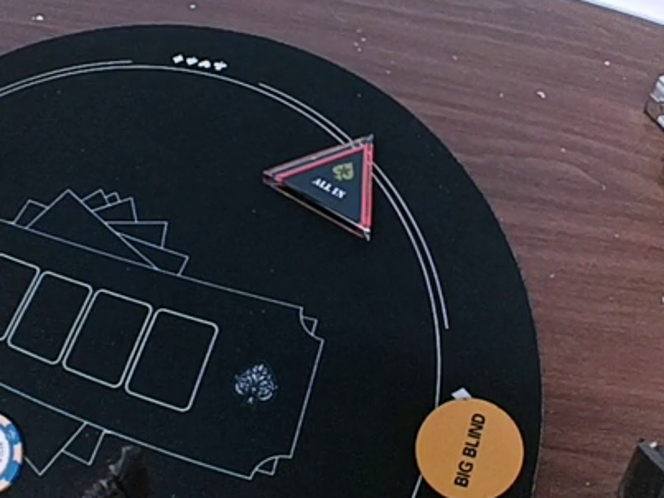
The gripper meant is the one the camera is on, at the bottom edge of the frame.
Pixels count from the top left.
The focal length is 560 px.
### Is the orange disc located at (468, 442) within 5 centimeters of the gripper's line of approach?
no

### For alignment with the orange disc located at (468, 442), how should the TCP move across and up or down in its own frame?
3.5 centimeters right, 10.5 centimeters down

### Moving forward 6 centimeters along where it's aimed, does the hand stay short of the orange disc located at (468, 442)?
yes

